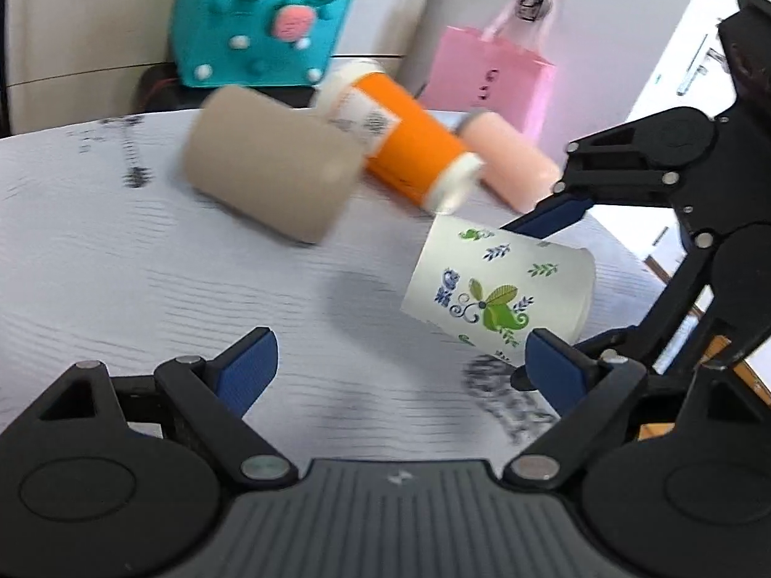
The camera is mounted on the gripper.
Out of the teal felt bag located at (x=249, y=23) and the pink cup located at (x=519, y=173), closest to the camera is the pink cup.
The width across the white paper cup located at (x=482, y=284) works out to 0.05m.
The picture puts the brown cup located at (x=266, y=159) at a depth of 0.26m.
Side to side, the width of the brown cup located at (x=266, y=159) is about 0.07m.
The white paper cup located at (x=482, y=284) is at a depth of 0.19m.
